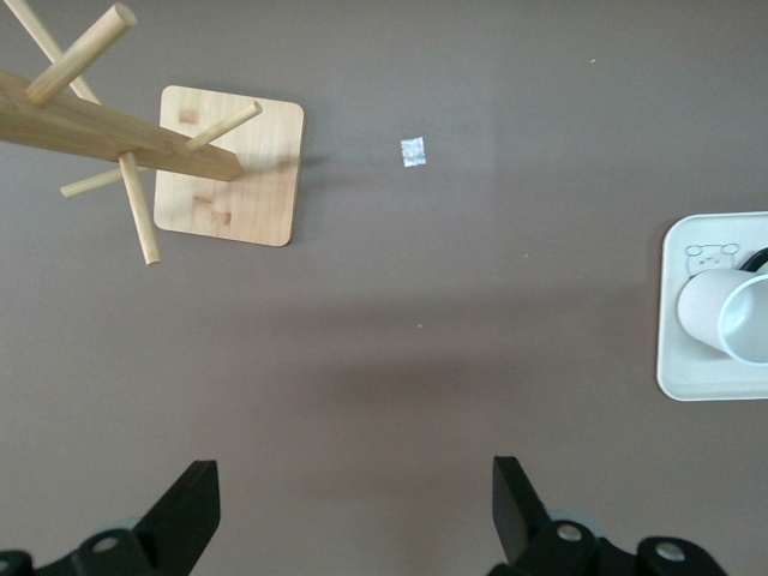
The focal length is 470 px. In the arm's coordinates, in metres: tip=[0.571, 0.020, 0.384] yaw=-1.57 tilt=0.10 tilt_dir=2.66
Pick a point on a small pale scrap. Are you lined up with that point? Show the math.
Small pale scrap: at (414, 151)
Spot straight below the gripper: (395, 287)
Error right in the image ≈ 0.024 m
Error up in the image ≈ 0.152 m
Image right, in the arm's axes = (cos(yaw), sin(yaw)) = (cos(-1.57), sin(-1.57)) = (0.001, -1.000)
Image up, in the arm's axes = (-sin(yaw), cos(yaw)) = (1.000, 0.001)
Move = error right * image right + error up * image up = 0.024 * (0.001, -1.000) + 0.152 * (1.000, 0.001) = (0.152, -0.024) m
Goal = tip + move = (0.571, 0.020) + (0.152, -0.024) = (0.723, -0.004) m
Length of the move = sqrt(0.152^2 + (-0.024)^2) = 0.154 m
Lined up (within 0.02 m)? 0.154 >= 0.02, so no
